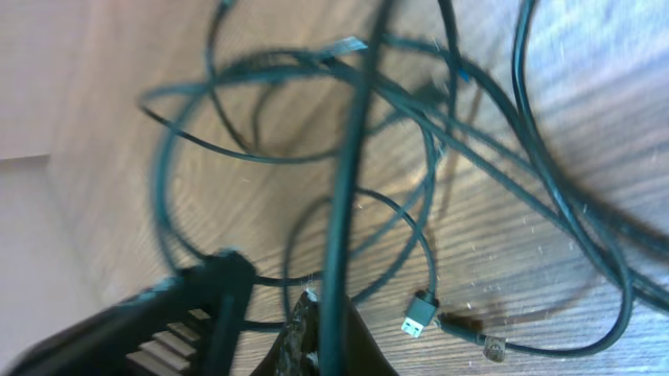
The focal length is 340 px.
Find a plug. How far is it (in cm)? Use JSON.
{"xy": [423, 306], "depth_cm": 21.2}
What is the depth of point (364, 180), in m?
0.219
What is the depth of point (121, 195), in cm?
46.8
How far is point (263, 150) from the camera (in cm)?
27.0
